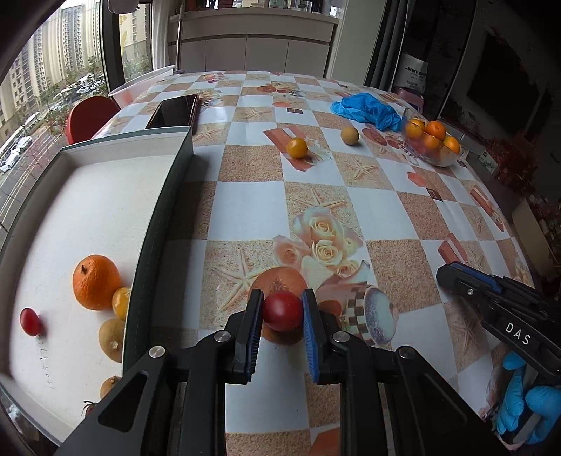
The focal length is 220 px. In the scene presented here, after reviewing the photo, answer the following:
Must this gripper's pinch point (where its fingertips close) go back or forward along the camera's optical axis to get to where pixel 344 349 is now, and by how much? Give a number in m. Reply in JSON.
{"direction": "back", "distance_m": 0.059}

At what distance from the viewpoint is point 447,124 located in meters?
1.633

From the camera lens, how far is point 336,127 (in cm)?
29.0

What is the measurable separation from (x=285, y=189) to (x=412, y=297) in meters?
0.145

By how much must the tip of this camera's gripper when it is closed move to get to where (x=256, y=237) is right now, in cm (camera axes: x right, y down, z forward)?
(-2.0, -3.6, 3.2)

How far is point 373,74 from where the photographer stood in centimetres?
111.3

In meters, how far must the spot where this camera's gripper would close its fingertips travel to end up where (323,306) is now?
0.030

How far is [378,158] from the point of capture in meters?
0.256

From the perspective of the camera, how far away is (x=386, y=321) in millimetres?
135

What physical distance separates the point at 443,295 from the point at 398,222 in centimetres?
8.4

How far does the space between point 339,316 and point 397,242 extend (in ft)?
0.302

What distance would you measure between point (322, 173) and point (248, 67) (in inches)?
59.64

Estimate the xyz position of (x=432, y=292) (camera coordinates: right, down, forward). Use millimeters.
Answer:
(128, 45, 151)

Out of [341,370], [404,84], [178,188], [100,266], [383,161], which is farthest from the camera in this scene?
[404,84]

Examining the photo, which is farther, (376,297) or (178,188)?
(178,188)

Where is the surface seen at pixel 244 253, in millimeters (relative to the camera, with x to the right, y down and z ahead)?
(-27, 10, 154)

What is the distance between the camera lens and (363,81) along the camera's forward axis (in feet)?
3.827

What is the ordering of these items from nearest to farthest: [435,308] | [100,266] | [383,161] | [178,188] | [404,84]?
[100,266]
[435,308]
[178,188]
[383,161]
[404,84]

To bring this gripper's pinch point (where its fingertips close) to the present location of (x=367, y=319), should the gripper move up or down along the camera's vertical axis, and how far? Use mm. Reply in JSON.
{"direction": "down", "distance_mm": 20}

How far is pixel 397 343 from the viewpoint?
12.5 cm

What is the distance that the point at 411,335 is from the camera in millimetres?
129

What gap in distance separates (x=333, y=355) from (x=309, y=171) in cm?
18.3

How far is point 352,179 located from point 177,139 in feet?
0.634

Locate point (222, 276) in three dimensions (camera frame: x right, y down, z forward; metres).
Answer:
(-0.041, 0.025, 0.142)

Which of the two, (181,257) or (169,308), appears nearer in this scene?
(169,308)

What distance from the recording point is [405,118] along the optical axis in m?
0.269

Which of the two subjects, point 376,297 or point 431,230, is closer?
point 376,297
